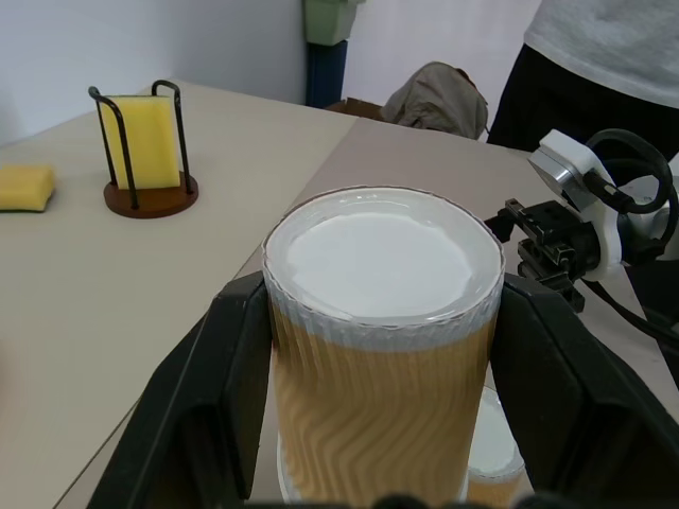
distance from camera to the point at x=321, y=449 (meters): 0.09
deeper of the point at x=281, y=337 and the point at x=568, y=297: point at x=568, y=297
the point at x=379, y=243 → the point at x=468, y=265 length (meters): 0.02
range the point at x=321, y=449 to the point at x=447, y=443 (meters): 0.03
depth of the point at x=328, y=428 (meters): 0.08
the point at x=468, y=265 camera range (meters): 0.09
distance between the point at x=568, y=297 and the point at x=328, y=428 (meters): 0.26
the point at x=447, y=443 camera range (meters): 0.09
